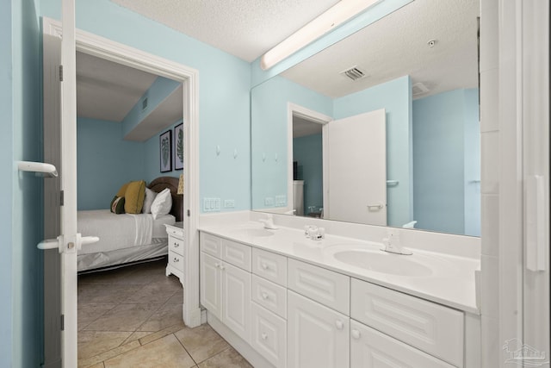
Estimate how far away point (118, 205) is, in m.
3.537
